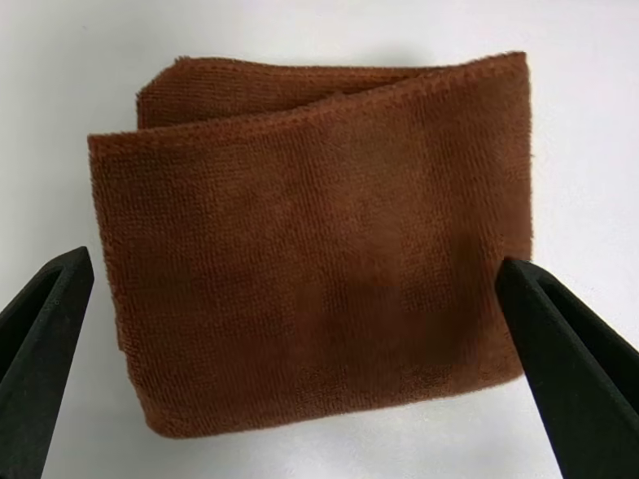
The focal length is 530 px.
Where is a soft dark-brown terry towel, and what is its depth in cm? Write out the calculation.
Location: (310, 189)
Edges: (103, 249), (531, 242)
Span in the image = √((531 - 103)² + (249 - 242)²) = 428 px
Real span ≈ 11.4 cm
Depth = focal length × real span / span in the image = 530 × 11.4 / 428 = 14.1 cm
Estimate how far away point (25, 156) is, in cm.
19.6
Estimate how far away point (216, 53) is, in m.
0.20
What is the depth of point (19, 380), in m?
0.08
